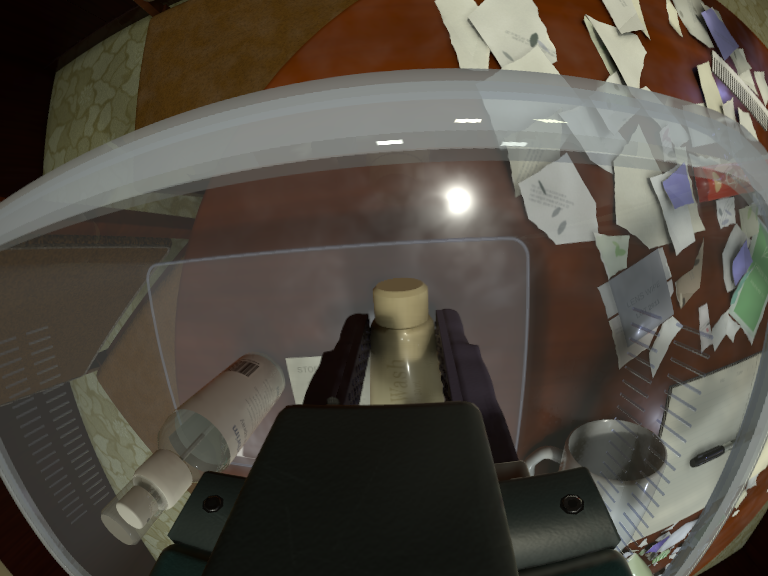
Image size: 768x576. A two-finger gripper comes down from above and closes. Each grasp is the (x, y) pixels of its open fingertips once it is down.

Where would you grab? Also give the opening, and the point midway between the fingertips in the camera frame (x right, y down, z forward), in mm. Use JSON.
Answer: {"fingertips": [[199, 363], [274, 438]], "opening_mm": 56, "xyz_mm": [-78, 60, 162]}

